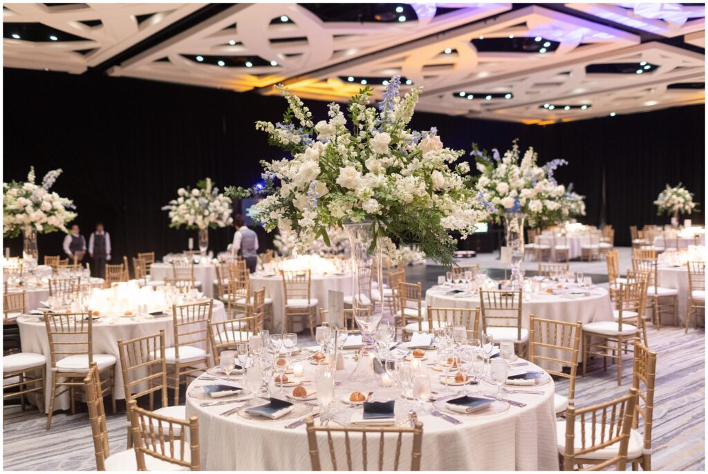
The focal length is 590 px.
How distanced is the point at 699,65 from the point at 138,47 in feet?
41.3

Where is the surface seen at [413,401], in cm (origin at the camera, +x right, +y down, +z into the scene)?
(28, 78, 278)

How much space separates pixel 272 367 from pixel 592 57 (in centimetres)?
1225

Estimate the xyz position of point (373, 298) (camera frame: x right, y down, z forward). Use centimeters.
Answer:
(10, 33, 316)

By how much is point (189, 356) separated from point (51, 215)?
14.6 ft

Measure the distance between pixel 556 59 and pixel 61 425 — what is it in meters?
12.1

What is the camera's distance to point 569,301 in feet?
19.4

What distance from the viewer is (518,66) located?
13.8 metres

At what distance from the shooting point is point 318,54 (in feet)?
39.5

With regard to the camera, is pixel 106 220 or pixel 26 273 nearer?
pixel 26 273

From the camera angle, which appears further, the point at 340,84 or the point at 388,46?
the point at 340,84

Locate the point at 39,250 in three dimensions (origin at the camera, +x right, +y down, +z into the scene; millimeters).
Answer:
(-6922, 297, 12977)

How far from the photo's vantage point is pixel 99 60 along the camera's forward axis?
1245 centimetres

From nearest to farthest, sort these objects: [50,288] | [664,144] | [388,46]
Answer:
[50,288], [388,46], [664,144]

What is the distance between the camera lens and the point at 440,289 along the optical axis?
6.79m

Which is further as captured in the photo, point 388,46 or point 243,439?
point 388,46

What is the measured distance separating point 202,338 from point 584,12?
333 inches

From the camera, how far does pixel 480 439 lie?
2498mm

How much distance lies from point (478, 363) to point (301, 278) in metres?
5.60

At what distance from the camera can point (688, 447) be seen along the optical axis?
4.14 metres

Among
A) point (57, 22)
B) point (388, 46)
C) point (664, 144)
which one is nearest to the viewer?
point (57, 22)

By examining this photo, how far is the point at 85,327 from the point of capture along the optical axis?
17.6 ft

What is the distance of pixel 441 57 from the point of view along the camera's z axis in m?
12.8
